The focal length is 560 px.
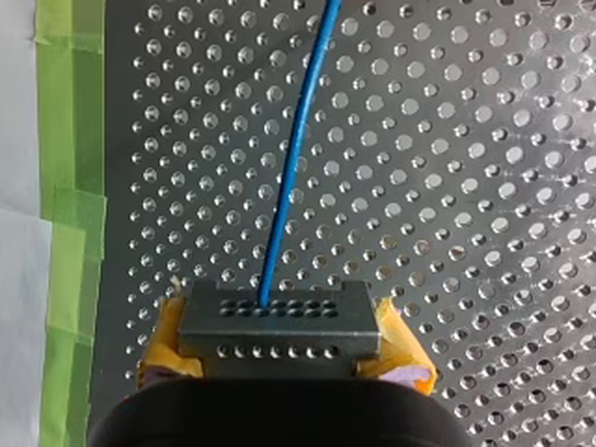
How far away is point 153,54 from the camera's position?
0.35 m

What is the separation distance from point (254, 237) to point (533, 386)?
0.632ft

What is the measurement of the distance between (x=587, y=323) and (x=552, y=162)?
9.5 cm

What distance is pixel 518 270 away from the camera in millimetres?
331

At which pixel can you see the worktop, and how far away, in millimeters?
(477, 187), 327 millimeters

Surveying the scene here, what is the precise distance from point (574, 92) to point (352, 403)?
282 mm

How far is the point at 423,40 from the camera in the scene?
316mm

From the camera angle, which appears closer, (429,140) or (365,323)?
(365,323)

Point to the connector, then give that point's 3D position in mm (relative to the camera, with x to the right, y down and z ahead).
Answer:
(278, 323), at (-4, 21, 115)

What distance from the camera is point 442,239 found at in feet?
1.10

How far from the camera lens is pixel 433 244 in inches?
13.31

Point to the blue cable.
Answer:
(295, 159)

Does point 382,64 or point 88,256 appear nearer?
point 382,64

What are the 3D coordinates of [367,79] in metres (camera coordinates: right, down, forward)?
(0.040, -0.083, 0.326)

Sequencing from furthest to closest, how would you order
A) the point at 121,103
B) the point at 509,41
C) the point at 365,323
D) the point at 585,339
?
the point at 121,103
the point at 585,339
the point at 509,41
the point at 365,323

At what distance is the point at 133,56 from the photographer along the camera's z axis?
354 millimetres

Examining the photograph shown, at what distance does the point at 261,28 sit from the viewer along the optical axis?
1.094ft

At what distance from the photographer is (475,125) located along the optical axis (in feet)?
1.05

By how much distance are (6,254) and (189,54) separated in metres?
0.21

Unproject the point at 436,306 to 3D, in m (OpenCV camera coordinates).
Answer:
(0.084, 0.051, 0.345)
